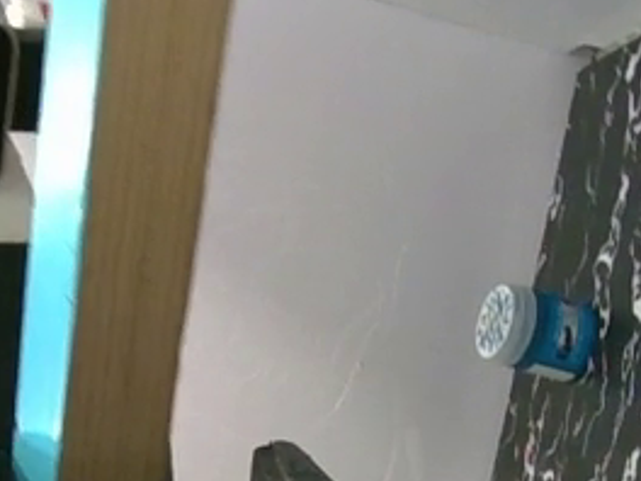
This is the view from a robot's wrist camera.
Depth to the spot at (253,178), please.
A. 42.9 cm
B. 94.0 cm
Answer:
B
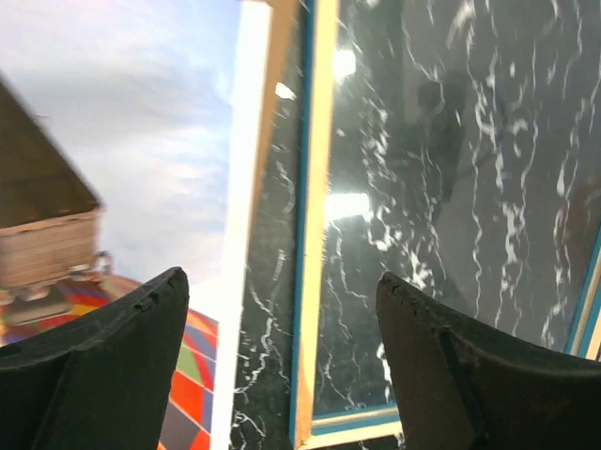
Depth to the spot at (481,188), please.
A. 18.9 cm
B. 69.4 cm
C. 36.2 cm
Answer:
C
